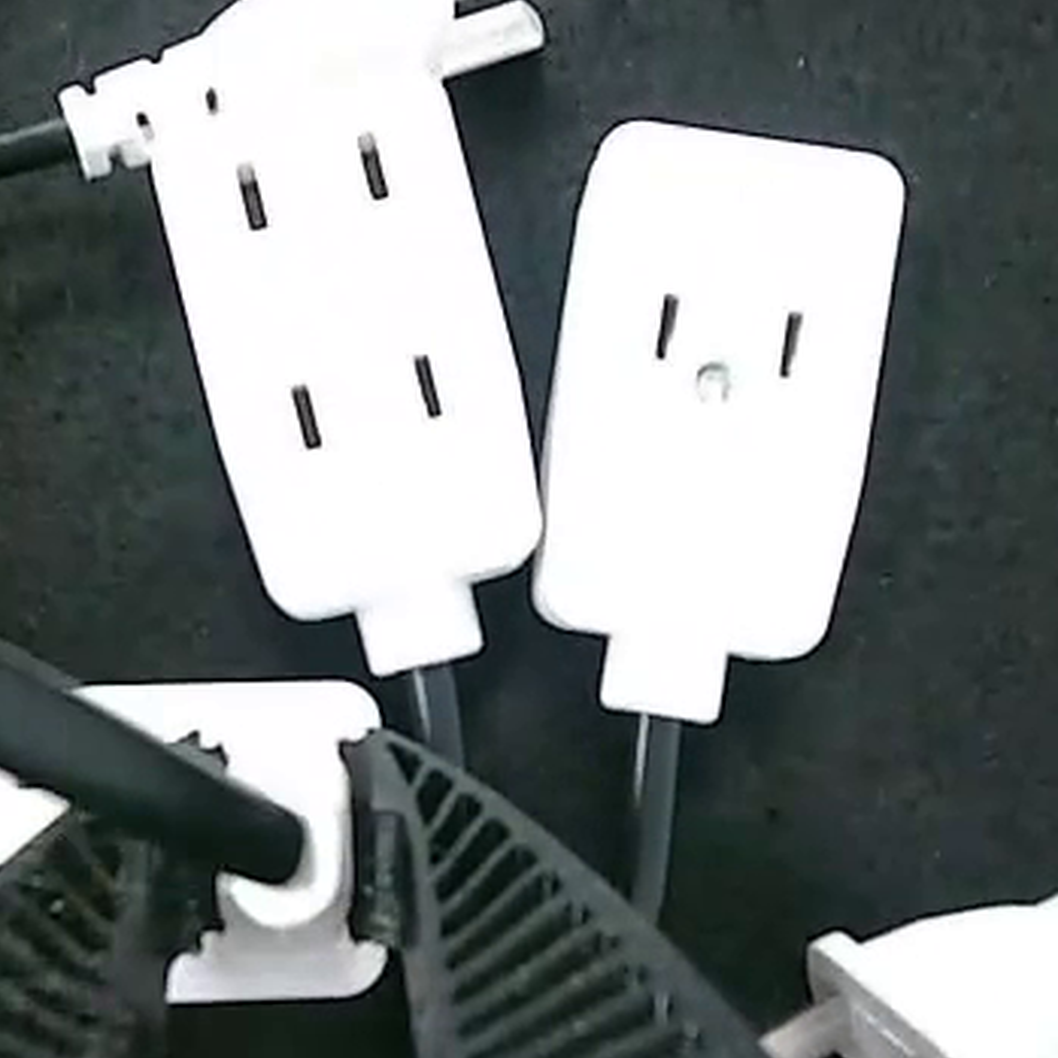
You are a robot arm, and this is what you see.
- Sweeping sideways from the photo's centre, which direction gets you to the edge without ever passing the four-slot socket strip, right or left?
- right
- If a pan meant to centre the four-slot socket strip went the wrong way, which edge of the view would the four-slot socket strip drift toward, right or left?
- left
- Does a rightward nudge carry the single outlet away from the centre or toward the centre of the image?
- away from the centre
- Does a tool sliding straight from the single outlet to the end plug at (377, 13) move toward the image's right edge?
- no
